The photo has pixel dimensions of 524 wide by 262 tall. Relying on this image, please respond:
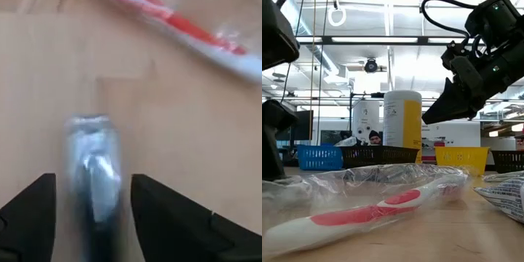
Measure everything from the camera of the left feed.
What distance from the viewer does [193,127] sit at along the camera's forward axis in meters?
0.141

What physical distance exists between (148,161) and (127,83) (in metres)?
0.035

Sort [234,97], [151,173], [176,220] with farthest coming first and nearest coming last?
[234,97] > [151,173] > [176,220]

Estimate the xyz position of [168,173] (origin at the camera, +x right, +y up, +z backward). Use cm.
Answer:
(1.4, -1.7, -13.0)

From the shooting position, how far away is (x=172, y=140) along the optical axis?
13.6 centimetres

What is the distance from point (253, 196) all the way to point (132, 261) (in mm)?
57

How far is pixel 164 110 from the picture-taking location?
14.0 cm

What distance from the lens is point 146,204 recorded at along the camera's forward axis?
9.1 centimetres

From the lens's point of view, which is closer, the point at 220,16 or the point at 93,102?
the point at 93,102

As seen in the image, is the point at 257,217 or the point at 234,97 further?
the point at 234,97

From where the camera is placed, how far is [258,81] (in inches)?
6.17

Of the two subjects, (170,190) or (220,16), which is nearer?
(170,190)

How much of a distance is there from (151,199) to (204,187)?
0.050m

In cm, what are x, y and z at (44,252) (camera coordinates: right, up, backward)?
(-2.3, -3.2, -8.1)

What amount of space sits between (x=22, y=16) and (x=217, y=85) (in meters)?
0.094

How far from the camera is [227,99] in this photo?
0.499 feet

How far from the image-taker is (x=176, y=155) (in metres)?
0.134

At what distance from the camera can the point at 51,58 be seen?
0.440 feet

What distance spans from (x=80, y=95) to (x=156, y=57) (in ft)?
0.137

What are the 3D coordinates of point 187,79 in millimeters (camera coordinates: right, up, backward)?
(24, 23, -150)

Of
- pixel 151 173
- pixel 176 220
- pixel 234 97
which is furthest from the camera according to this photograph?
pixel 234 97

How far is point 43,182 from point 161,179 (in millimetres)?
51

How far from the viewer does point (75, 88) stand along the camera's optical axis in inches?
5.20
